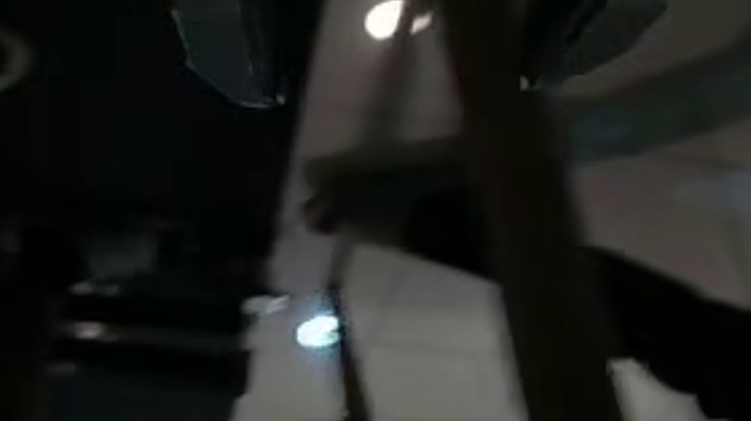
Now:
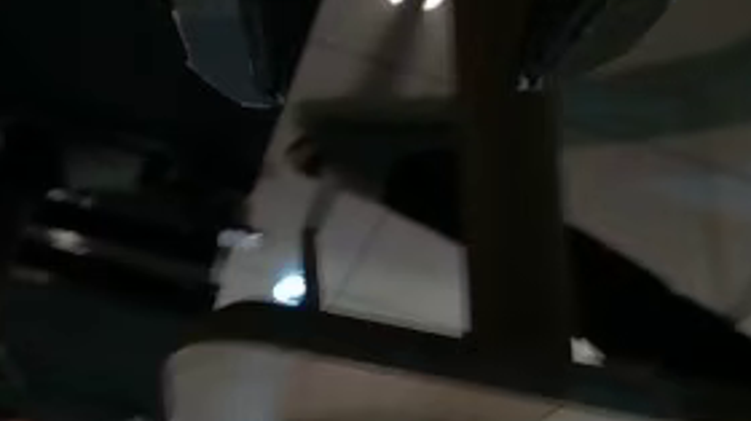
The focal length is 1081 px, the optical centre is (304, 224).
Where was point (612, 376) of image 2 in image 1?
out of view
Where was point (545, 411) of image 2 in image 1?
out of view
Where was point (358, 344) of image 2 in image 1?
out of view
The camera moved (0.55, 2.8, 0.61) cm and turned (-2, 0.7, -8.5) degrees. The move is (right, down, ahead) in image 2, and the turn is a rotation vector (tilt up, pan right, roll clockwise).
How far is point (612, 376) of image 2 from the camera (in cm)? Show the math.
Match in image 1: out of view, so can't triangulate
Depth: about 30.9 cm
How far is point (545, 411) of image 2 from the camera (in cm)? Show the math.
Match in image 1: out of view, so can't triangulate
Depth: about 30.8 cm
